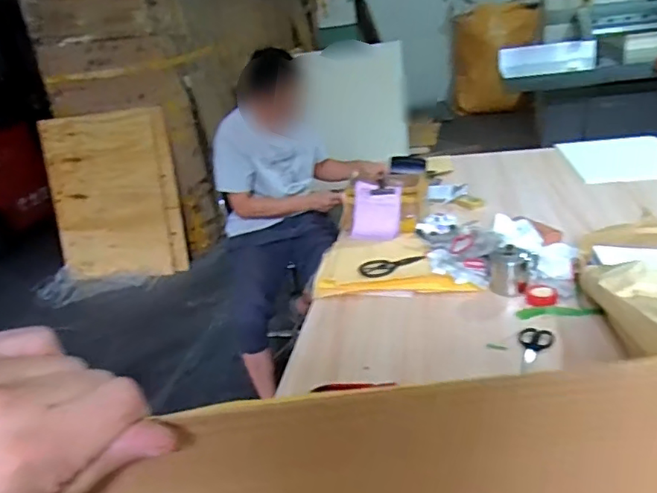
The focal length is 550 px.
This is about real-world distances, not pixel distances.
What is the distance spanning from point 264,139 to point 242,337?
0.729m

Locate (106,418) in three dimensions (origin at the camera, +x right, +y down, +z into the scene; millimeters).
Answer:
(-91, 71, 227)

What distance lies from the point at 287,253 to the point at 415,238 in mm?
665

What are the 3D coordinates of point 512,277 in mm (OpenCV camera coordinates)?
(411, 69, 1240)

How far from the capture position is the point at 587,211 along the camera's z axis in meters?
1.594

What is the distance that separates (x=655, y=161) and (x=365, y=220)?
100.1 centimetres

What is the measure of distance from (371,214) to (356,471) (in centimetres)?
129.4

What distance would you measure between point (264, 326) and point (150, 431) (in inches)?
70.78

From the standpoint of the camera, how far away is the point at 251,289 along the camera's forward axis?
202.8 cm

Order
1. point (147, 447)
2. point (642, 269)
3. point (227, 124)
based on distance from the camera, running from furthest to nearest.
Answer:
point (227, 124) > point (642, 269) > point (147, 447)

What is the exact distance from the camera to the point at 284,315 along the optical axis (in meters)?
2.034

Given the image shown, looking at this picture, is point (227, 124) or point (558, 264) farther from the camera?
point (227, 124)

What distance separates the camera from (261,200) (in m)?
1.952

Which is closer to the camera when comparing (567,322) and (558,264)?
(567,322)

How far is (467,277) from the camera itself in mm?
1292

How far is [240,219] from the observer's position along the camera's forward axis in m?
1.967

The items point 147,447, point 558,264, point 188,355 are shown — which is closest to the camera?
point 147,447

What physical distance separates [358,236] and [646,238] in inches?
28.35

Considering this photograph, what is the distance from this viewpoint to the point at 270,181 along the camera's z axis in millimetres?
1903

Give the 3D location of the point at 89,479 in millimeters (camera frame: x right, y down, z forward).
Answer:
(-101, 98, 234)

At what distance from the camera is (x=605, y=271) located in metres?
1.082

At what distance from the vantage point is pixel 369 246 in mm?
1471

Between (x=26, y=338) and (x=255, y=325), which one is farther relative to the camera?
(x=255, y=325)
